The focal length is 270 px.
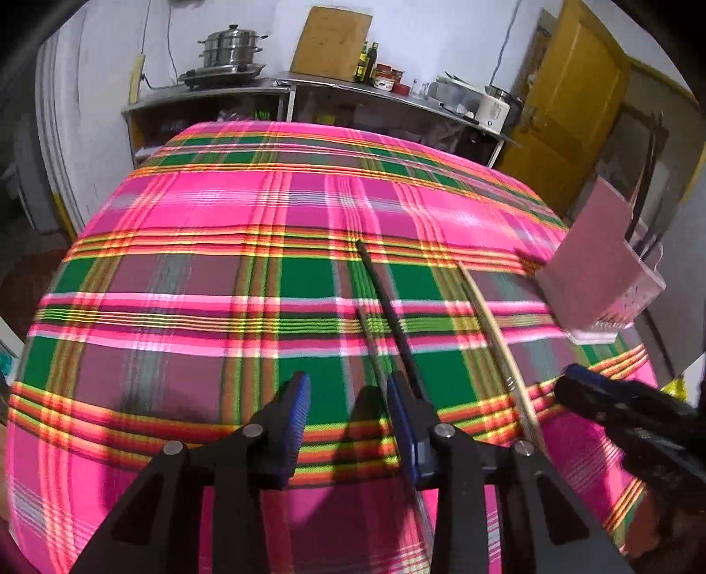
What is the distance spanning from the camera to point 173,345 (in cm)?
12.6

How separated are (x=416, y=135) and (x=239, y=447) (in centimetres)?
162.7

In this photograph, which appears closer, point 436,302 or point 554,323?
point 436,302

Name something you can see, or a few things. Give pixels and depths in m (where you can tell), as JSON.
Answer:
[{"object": "steamer pot", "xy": [230, 48]}, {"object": "pink utensil basket", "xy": [595, 264]}, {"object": "yellow door", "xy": [573, 110]}, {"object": "black chopstick", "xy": [388, 309], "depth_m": 0.174}, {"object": "cutting board", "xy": [331, 39]}, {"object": "pale wooden chopstick", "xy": [498, 335], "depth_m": 0.178}]

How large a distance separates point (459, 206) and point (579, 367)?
232 mm

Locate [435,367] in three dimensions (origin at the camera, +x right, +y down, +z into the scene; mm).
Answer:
(51, 35, 155)

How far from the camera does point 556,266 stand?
225mm

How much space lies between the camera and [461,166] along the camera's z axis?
1.424 ft

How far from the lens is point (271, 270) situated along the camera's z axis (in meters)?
0.17

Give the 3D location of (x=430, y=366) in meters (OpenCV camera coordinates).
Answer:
(0.048, 0.034, 0.155)

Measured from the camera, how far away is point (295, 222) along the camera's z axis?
207mm

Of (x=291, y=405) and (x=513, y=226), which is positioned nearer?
(x=291, y=405)

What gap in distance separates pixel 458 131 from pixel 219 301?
5.413ft

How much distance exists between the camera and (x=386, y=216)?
24.1 centimetres

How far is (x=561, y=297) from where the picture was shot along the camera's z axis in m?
0.22

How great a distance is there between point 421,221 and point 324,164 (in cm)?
13.7

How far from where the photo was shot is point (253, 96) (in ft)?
2.61

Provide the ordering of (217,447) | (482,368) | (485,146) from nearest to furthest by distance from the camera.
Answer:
(217,447), (482,368), (485,146)
